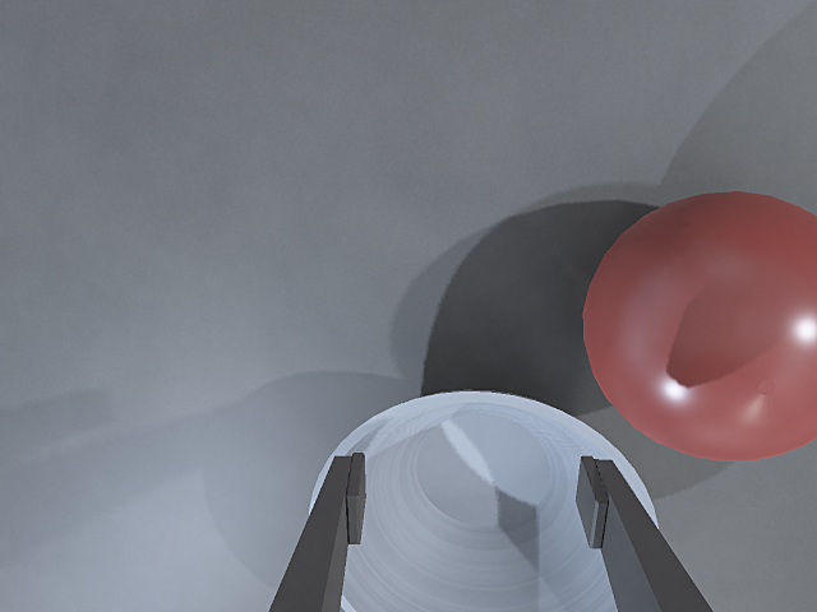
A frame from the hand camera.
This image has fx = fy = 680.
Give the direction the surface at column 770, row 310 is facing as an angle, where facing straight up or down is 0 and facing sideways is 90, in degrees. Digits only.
24

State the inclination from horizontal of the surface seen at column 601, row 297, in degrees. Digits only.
76

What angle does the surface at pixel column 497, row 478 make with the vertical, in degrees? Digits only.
90

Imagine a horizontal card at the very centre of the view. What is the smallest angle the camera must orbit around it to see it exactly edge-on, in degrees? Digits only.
68

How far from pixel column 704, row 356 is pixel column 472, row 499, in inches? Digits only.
4

